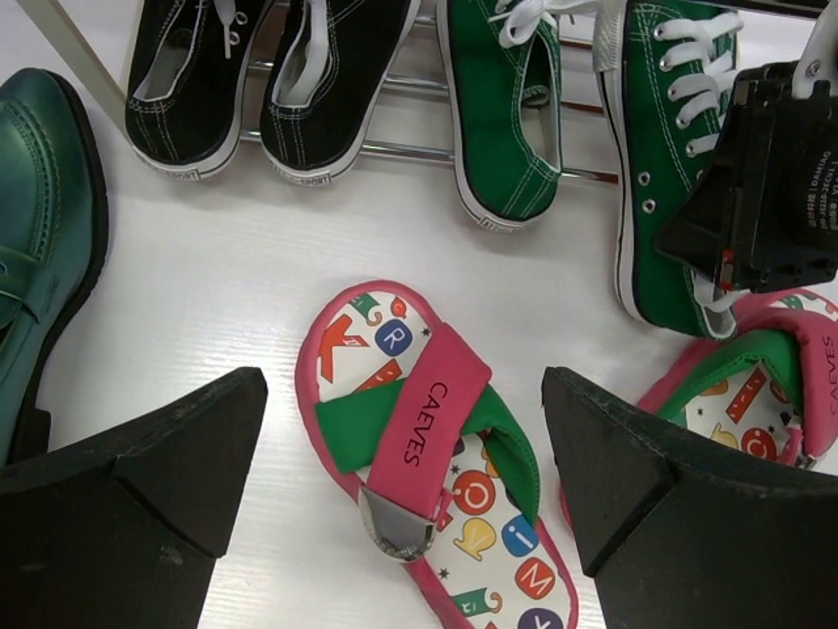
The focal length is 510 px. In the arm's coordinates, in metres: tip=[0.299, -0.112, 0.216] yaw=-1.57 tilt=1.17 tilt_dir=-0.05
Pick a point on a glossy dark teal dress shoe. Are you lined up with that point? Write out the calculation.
Glossy dark teal dress shoe: pixel (54, 199)
Spot straight below the gripper: (378, 422)
Error right in the image ≈ -0.197 m
Error up in the image ≈ 0.129 m
Image right, in the arm's axes = (cos(yaw), sin(yaw)) = (cos(-1.57), sin(-1.57)) = (0.001, -1.000)
Image up, in the arm's axes = (-sin(yaw), cos(yaw)) = (1.000, 0.001)
Move = error right · image right + error up · image up = -0.197 · (0.001, -1.000) + 0.129 · (1.000, 0.001) = (0.129, 0.197) m
Target = tip + move = (0.299, -0.112) + (0.129, 0.197) = (0.428, 0.085) m
Length of the move = √(0.129² + 0.197²) = 0.235 m
Lined up (within 0.02 m)? 0.235 ≥ 0.02, so no
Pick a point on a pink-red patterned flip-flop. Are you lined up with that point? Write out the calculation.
Pink-red patterned flip-flop: pixel (411, 429)
Spot straight below the gripper: (378, 422)
Error right in the image ≈ 0.018 m
Error up in the image ≈ -0.006 m
Image right, in the arm's axes = (cos(yaw), sin(yaw)) = (cos(-1.57), sin(-1.57)) = (0.001, -1.000)
Image up, in the arm's axes = (-sin(yaw), cos(yaw)) = (1.000, 0.001)
Move = error right · image right + error up · image up = 0.018 · (0.001, -1.000) + (-0.006) · (1.000, 0.001) = (-0.006, -0.018) m
Target = tip + move = (0.299, -0.112) + (-0.006, -0.018) = (0.293, -0.130) m
Length of the move = √((-0.006)² + (-0.018)²) = 0.019 m
Lined up (within 0.02 m)? 0.019 < 0.02, so yes
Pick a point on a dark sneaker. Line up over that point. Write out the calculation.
Dark sneaker: pixel (193, 42)
Spot straight below the gripper: (378, 422)
Error right in the image ≈ -0.111 m
Error up in the image ≈ 0.205 m
Image right, in the arm's axes = (cos(yaw), sin(yaw)) = (cos(-1.57), sin(-1.57)) = (0.001, -1.000)
Image up, in the arm's axes = (-sin(yaw), cos(yaw)) = (1.000, 0.001)
Move = error right · image right + error up · image up = -0.111 · (0.001, -1.000) + 0.205 · (1.000, 0.001) = (0.205, 0.111) m
Target = tip + move = (0.299, -0.112) + (0.205, 0.111) = (0.504, -0.001) m
Length of the move = √(0.205² + 0.111²) = 0.233 m
Lined up before the move (within 0.02 m)? 0.233 ≥ 0.02, so no
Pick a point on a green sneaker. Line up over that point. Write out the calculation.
Green sneaker: pixel (664, 53)
Spot straight below the gripper: (378, 422)
Error right in the image ≈ 0.159 m
Error up in the image ≈ 0.206 m
Image right, in the arm's axes = (cos(yaw), sin(yaw)) = (cos(-1.57), sin(-1.57)) = (0.001, -1.000)
Image up, in the arm's axes = (-sin(yaw), cos(yaw)) = (1.000, 0.001)
Move = error right · image right + error up · image up = 0.159 · (0.001, -1.000) + 0.206 · (1.000, 0.001) = (0.206, -0.159) m
Target = tip + move = (0.299, -0.112) + (0.206, -0.159) = (0.505, -0.271) m
Length of the move = √(0.206² + (-0.159)²) = 0.260 m
Lined up before the move (within 0.02 m)? 0.260 ≥ 0.02, so no
